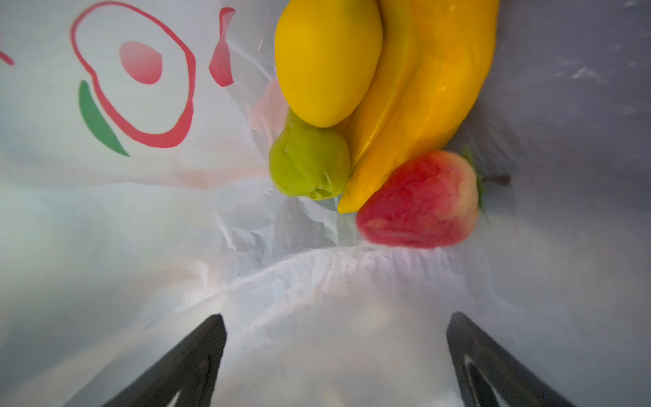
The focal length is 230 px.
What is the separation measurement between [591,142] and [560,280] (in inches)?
2.86

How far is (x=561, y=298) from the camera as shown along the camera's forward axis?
0.430 feet

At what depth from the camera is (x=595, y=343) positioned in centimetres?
12.3

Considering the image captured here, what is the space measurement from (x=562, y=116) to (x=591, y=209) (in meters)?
0.045

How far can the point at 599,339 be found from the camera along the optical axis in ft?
0.399

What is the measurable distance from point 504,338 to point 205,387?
19.2 cm

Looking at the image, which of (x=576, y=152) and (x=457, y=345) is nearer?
(x=457, y=345)

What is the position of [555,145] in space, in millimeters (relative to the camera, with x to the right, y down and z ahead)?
(114, -25, 117)

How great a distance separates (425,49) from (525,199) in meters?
0.099

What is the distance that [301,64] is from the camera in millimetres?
128

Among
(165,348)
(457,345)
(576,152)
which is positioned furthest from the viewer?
(165,348)

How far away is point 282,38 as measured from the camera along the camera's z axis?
126mm

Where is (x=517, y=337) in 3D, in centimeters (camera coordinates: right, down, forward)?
(12.7, 9.1, 15.7)

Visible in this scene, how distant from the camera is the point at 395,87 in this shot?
137 millimetres

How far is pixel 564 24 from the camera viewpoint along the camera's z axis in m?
0.104

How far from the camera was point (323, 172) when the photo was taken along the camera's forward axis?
0.535ft

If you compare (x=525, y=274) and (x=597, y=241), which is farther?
(x=525, y=274)

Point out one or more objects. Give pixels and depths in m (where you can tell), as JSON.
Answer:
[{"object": "pear", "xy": [308, 167], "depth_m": 0.160}, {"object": "bag", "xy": [105, 229]}, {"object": "strawberry", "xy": [419, 201], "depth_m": 0.122}, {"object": "lemon", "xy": [327, 59], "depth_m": 0.123}, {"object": "banana", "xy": [422, 88], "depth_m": 0.122}]
